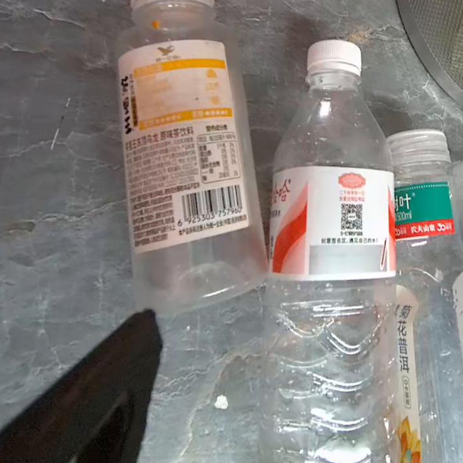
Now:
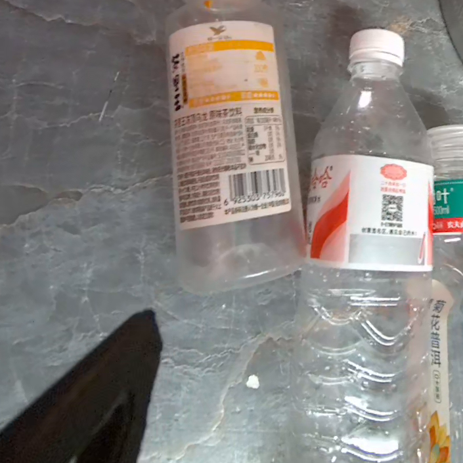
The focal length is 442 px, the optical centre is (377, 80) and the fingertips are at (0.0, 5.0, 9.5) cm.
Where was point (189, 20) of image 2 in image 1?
[140, 41]
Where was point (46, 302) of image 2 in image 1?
[0, 338]
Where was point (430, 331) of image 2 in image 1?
[397, 337]
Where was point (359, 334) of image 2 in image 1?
[323, 346]
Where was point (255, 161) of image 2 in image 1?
[209, 179]
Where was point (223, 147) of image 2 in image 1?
[175, 168]
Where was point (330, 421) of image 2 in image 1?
[297, 436]
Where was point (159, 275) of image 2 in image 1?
[119, 301]
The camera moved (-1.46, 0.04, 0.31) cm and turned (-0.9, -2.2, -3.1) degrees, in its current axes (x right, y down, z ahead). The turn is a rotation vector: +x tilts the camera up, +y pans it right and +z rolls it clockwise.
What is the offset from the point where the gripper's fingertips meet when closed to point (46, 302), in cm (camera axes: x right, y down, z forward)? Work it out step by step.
Same point in image 1: (0, 338)
Lens distortion: small
Without the rotation = (0, 338) rotated by (0.9, 2.2, 3.1) degrees = (19, 301)
Disparity in x = 19 - 46 = -27 px
Pixels from centre = 19 - 377 = -358 px
Depth = (focal length * move right - pixels from centre * move ahead) / disparity = (442 * (-1.46) - (-358) * 0.31) / (-27) = (-645.32 - (-110.98)) / (-27) = -534.34 / (-27) = 19.8 cm
Right of the camera: about -14.8 cm
Down from the camera: about 9.3 cm
From the fingertips = (right, down, depth) - fingertips = (-14.8, 9.3, 19.8) - (0.0, 5.0, 9.5) = (-14.8, 4.3, 10.3) cm
Between the fingers? no
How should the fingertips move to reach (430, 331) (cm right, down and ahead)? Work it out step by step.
Same point in image 1: (397, 337)
Lens distortion: small
Without the rotation = (397, 337) rotated by (0.9, 2.2, 3.1) degrees = (400, 329)
Disparity in x = 400 - 430 = -30 px
Pixels from centre = 400 - 377 = 23 px
Depth = (focal length * move right - pixels from centre * move ahead) / disparity = (442 * (-1.46) - 23 * 0.31) / (-30) = (-645.32 - 7.13) / (-30) = -652.45 / (-30) = 21.7 cm
Right of the camera: about 2.6 cm
Down from the camera: about 11.6 cm
From the fingertips = (right, down, depth) - fingertips = (2.6, 11.6, 21.7) - (0.0, 5.0, 9.5) = (2.6, 6.6, 12.2) cm
Between the fingers? no
